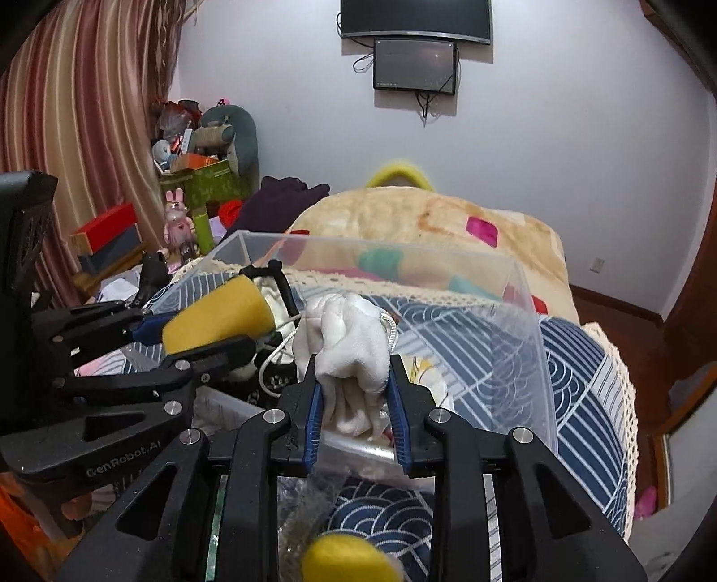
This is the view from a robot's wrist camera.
<question>Point (192, 336) closer than the bunched white cloth at (349, 344)?</question>
<answer>no</answer>
<question>Which sits closer to the camera, point (481, 248) or the bin at (529, 313), in this frame?</question>
<answer>the bin at (529, 313)</answer>
<question>What's the z-distance of point (225, 305) from the camera? A rough figure will do.</question>
<answer>approximately 15 cm</answer>
<question>Which lies at the greater depth: point (586, 273) or point (387, 476)?</question>
<answer>point (586, 273)</answer>
<question>I want to know how far point (293, 438) is from the camera. A rough figure will do.</question>
<answer>approximately 7 cm</answer>
<question>Estimate the camera's range to point (526, 175). A rough figure will do.</question>
<answer>approximately 110 cm</answer>
<question>Quick check: how far is the bin at (529, 313) from the bunched white cloth at (349, 344)? A rough figure will do.</question>
<answer>approximately 12 cm</answer>
